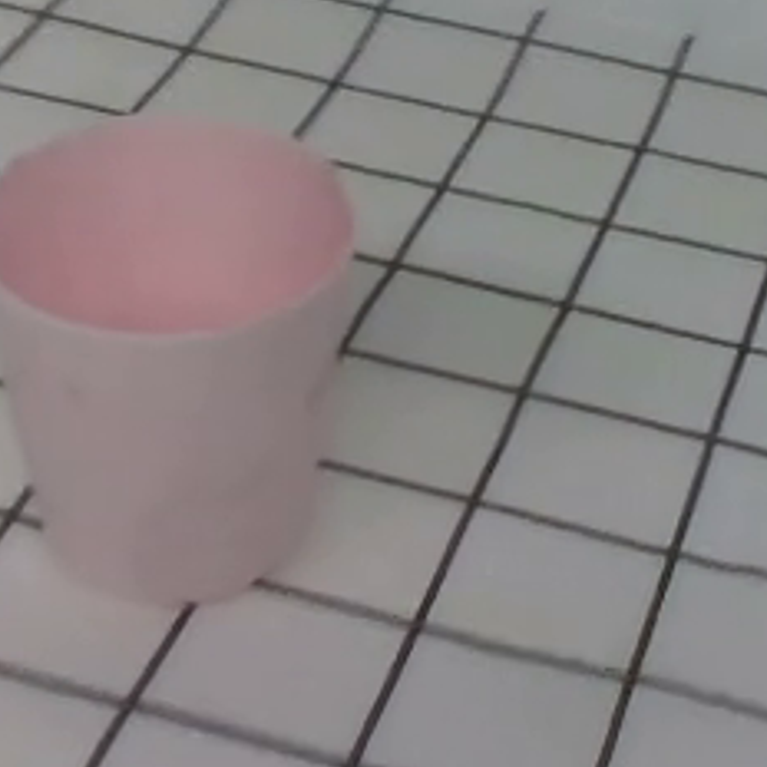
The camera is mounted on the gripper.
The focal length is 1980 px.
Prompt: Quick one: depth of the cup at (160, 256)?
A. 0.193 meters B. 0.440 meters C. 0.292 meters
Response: B

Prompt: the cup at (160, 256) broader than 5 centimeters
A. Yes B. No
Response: A

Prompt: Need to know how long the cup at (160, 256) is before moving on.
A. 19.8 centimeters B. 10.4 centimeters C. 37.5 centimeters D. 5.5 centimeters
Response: B

